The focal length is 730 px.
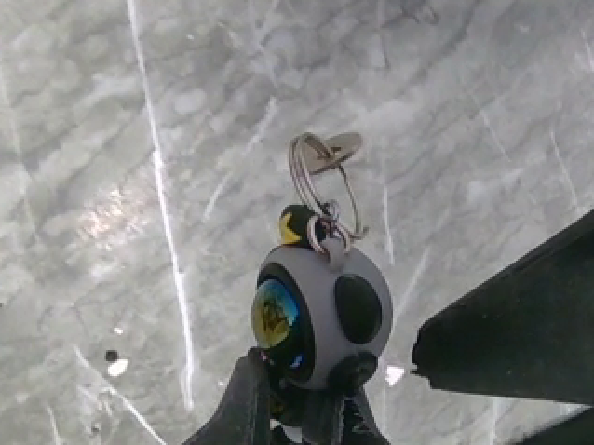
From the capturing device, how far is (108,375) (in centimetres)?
26.1

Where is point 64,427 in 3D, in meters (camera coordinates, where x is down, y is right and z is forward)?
(0.075, -0.085, 0.265)

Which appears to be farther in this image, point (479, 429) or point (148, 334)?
point (479, 429)

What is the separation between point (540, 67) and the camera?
0.830 ft

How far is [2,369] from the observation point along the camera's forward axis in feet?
0.83

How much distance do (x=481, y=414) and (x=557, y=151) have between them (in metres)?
0.12

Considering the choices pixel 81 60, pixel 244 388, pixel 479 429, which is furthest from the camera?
pixel 479 429

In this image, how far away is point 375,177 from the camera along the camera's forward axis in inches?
10.03

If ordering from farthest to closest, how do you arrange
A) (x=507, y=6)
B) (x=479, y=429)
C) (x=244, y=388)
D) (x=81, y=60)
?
(x=479, y=429), (x=507, y=6), (x=81, y=60), (x=244, y=388)

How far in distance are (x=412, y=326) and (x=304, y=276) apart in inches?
6.73

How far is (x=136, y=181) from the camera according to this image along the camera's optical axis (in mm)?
238

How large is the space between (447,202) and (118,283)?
119 millimetres

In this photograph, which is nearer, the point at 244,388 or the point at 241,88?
the point at 244,388

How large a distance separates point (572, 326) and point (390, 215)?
0.13 meters

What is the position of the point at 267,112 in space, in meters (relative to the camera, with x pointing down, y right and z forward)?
(-0.035, -0.009, 0.239)

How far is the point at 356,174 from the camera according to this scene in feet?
0.83

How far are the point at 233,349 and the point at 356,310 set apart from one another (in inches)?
6.12

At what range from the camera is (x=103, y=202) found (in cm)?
23.8

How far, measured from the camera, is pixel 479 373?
147 millimetres

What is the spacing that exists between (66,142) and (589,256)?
0.523 ft

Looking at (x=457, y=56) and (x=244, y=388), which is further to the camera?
(x=457, y=56)

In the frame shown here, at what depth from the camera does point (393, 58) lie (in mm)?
241

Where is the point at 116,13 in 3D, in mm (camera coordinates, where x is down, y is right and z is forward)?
(-59, -51, 219)
